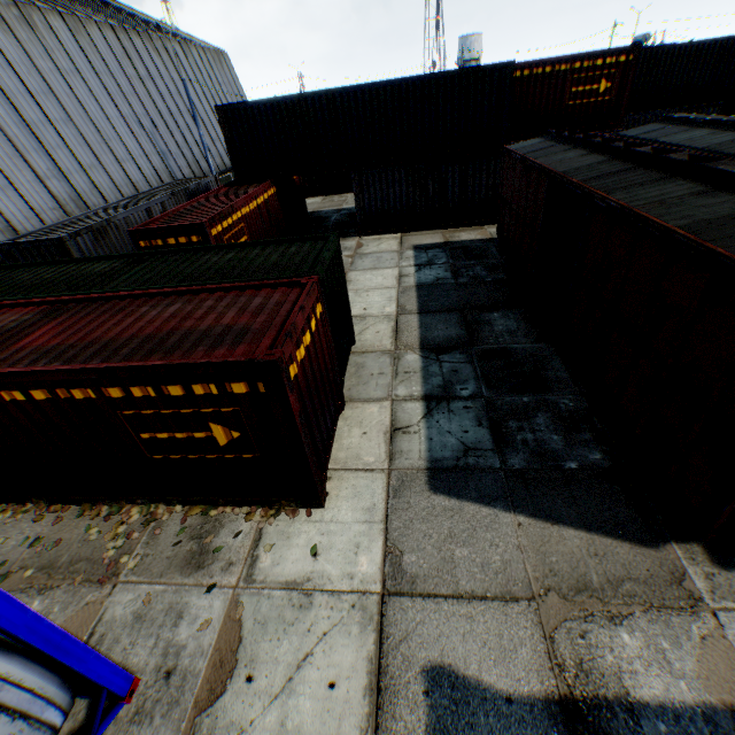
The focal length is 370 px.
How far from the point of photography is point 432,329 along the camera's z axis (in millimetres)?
10375

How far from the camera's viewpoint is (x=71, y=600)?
17.6ft

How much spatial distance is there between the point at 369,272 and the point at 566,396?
29.6ft

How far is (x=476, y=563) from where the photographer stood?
16.8 ft

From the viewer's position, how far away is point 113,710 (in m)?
4.19

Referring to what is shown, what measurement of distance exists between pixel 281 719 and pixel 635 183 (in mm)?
9625

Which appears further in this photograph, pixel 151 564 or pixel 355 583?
pixel 151 564

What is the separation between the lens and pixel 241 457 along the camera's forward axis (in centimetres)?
563

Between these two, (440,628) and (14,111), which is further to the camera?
(14,111)

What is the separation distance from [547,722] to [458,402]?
196 inches

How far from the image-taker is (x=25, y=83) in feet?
57.3

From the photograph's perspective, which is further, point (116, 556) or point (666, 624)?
point (116, 556)

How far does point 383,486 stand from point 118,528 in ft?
14.9

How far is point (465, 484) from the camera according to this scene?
618 cm

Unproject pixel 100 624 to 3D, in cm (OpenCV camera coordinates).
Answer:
(-368, 354, 506)

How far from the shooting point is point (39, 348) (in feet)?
18.7

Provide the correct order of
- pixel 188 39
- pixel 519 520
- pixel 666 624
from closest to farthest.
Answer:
pixel 666 624 < pixel 519 520 < pixel 188 39

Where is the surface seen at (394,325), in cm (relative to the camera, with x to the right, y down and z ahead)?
(79, -123, 1079)

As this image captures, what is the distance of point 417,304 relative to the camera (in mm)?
11680

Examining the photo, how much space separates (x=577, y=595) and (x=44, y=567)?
7896 millimetres

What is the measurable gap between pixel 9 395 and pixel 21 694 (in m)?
3.83

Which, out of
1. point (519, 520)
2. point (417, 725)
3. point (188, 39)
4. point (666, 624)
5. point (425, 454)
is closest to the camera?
point (417, 725)

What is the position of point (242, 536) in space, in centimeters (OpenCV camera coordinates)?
(-199, 271, 587)
